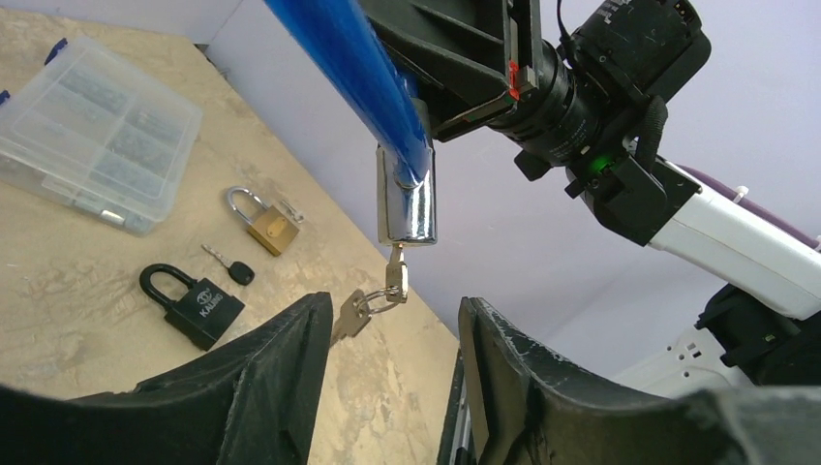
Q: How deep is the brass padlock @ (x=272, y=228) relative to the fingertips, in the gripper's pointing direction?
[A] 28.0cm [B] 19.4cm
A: A
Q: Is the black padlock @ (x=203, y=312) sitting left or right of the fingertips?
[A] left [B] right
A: A
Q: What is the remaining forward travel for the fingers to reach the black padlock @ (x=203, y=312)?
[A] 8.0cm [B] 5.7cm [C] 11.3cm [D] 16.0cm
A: C
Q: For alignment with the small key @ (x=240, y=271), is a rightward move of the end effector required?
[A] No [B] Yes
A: A
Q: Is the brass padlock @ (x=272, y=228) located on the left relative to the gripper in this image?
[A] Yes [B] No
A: A
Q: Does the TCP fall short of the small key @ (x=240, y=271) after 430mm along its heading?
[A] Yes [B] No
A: B
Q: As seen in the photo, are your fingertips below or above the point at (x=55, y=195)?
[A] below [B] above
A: A
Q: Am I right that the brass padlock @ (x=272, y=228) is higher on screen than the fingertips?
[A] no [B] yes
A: B
